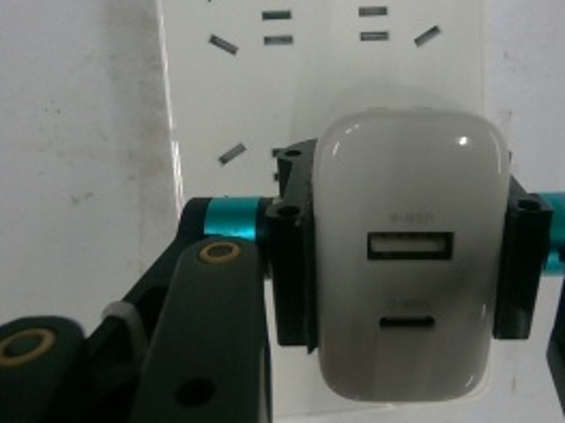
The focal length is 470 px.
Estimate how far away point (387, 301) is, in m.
0.089
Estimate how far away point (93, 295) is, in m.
0.156
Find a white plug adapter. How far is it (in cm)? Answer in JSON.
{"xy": [411, 179], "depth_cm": 8.2}
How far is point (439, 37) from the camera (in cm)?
12.5
